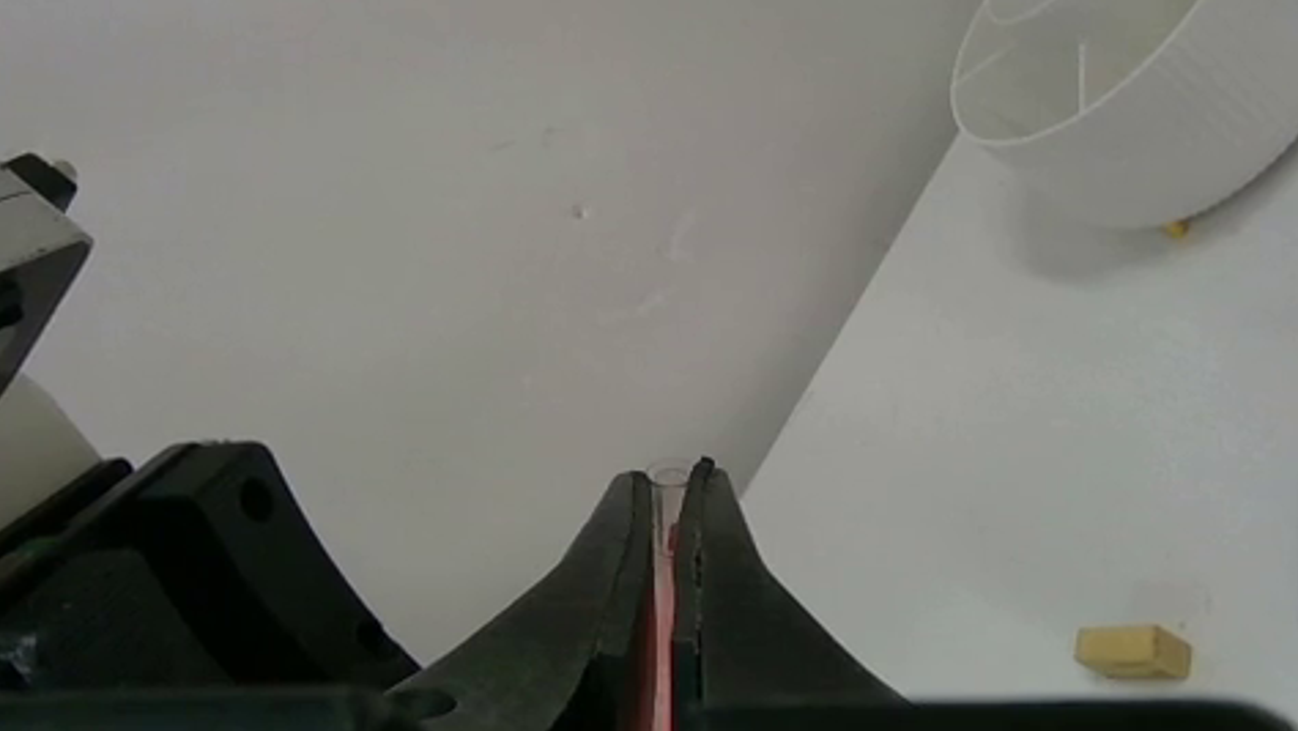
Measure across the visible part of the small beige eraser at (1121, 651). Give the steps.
True size ≈ 3.7 cm
Edges: (1077, 651), (1189, 651)
Size in the image = 1189 − 1077 = 112 px
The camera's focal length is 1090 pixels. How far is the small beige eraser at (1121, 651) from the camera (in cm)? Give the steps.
Distance = focal length × true size / size in the image = 1090 × 3.7 / 112 = 36.0 cm
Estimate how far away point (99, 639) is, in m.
0.144
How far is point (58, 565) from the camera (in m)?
0.152
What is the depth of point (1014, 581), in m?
0.458
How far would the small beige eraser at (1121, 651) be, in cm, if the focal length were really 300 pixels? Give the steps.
Distance = focal length × true size / size in the image = 300 × 3.7 / 112 = 9.9 cm
